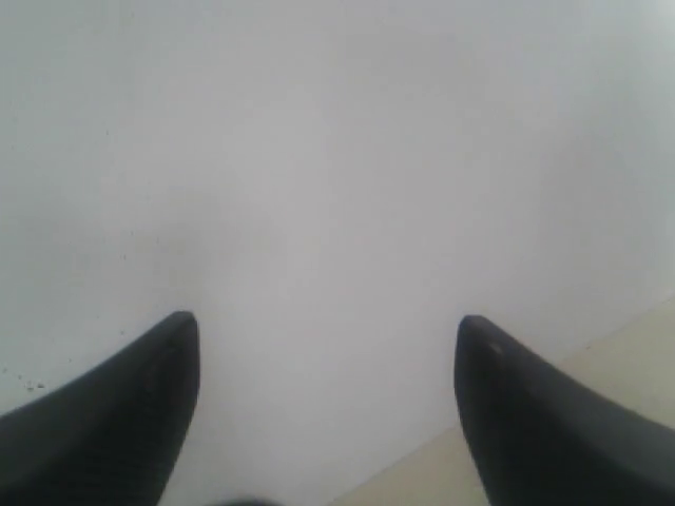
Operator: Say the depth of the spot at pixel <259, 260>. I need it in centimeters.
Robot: Estimated at 62.0cm.
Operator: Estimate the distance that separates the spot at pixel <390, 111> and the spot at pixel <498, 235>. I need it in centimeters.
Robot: Approximately 25.3cm.
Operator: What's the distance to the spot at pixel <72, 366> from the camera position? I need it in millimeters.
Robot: About 536mm from the camera.
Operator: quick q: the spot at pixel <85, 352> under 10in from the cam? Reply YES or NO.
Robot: NO.
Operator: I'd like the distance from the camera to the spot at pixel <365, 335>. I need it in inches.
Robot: Its depth is about 27.6in.
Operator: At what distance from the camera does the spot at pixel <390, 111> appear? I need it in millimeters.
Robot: Roughly 675mm from the viewpoint.
